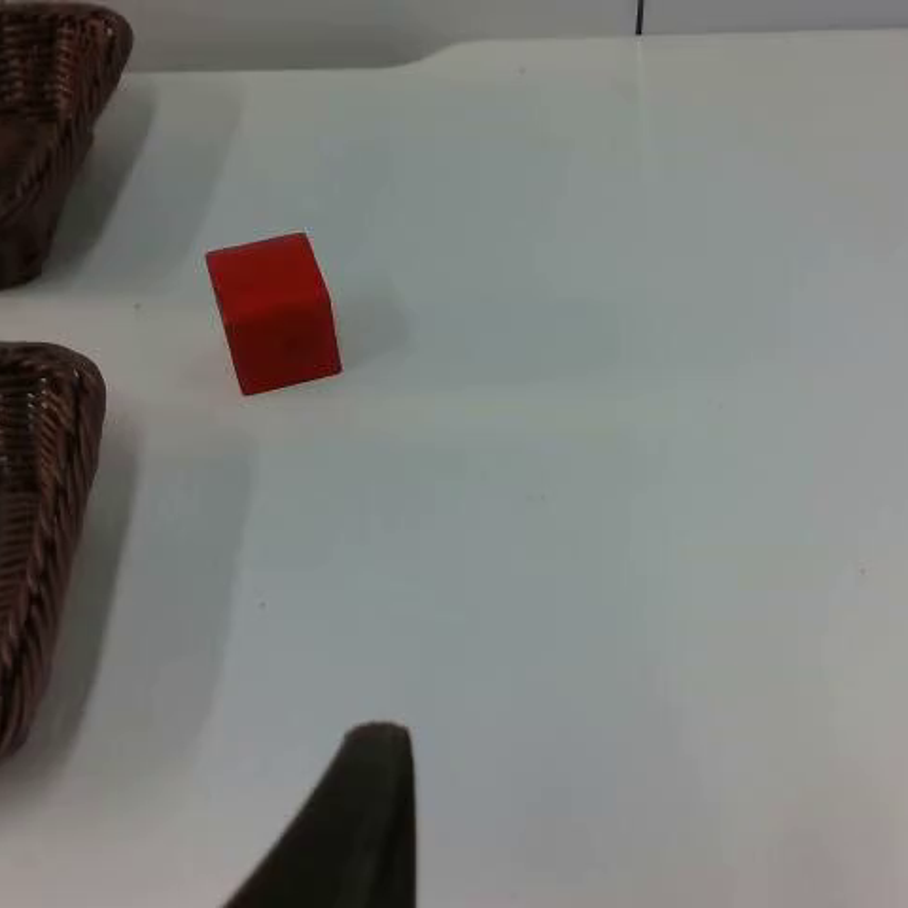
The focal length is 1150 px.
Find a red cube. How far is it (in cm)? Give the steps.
Position in the image: (273, 301)
Endpoints: (258, 243), (293, 382)
Size in the image = √((293 − 258)² + (382 − 243)²) = 143 px
Real size ≈ 6.6 cm
Distance = focal length × real size / size in the image = 1150 × 6.6 / 143 = 53.1 cm
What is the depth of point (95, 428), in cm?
45.0
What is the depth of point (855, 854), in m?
0.392
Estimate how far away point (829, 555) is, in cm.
47.2
